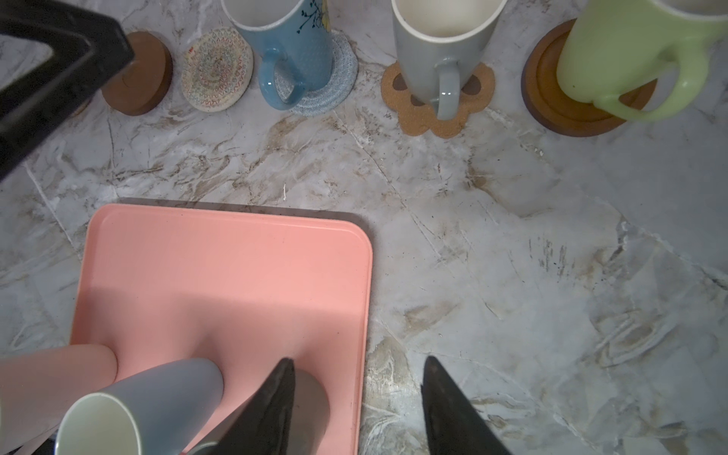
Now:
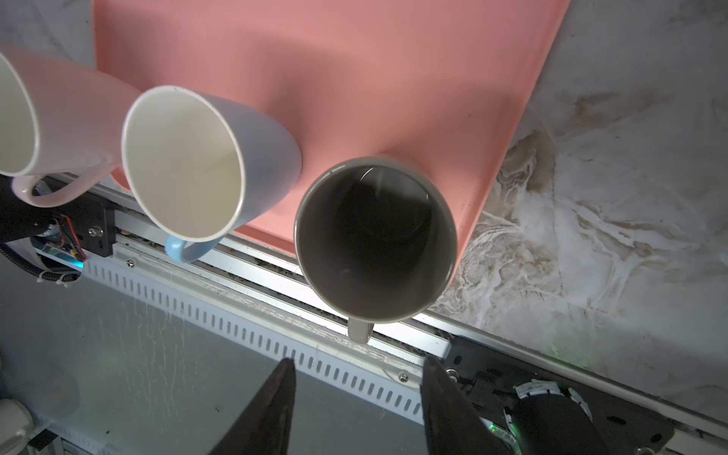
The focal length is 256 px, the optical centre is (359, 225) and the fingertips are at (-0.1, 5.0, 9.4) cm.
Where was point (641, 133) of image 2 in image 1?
[453, 329]
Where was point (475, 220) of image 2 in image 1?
[358, 416]
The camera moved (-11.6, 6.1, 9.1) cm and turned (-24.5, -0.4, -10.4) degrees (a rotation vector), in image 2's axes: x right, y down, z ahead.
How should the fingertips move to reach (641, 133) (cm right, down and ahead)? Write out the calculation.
Match in image 1: (453, 329)
Lens distortion: small
With the camera's turn undone = (453, 329) rotated by (24.5, 0.4, 10.4) degrees = (438, 229)
Parallax in x = 438 − 641 = -203 px
Pixels from centre = 438 − 359 = 79 px
Depth = (focal length × move right − pixels from centre × move ahead) / parallax = (256 × (-11.6) − 79 × 9.1) / (-203) = (-2969.6 − 718.9) / (-203) = -3688.5 / (-203) = 18.2 cm
Right of the camera ≈ 20.2 cm
Down from the camera ≈ -6.2 cm
From the fingertips = (right, down, depth) − fingertips = (20.2, -6.2, 18.2) − (-0.1, 5.0, 9.4) = (20.3, -11.2, 8.8) cm
Would the fingertips close on that exact spot? no
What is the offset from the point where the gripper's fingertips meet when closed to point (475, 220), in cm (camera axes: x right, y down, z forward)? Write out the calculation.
Match in image 1: (358, 416)
Lens distortion: small
With the camera's turn undone = (358, 416) rotated by (24.5, 0.4, 10.4) degrees = (340, 278)
Parallax in x = 340 − 475 = -135 px
Pixels from centre = 340 − 359 = -19 px
Depth = (focal length × move right − pixels from centre × move ahead) / parallax = (256 × (-11.6) − (-19) × 9.1) / (-135) = (-2969.6 − (-172.9)) / (-135) = -2796.7 / (-135) = 20.7 cm
Right of the camera = (x − centre x) × depth / focal length = (475 − 359) × 20.7 / 256 = 9.4 cm
Down from the camera = (y − centre y) × depth / focal length = (220 − 225) × 20.7 / 256 = -0.4 cm
From the fingertips = (right, down, depth) − fingertips = (9.4, -0.4, 20.7) − (-0.1, 5.0, 9.4) = (9.5, -5.4, 11.3) cm
Would the fingertips close on that exact spot? no
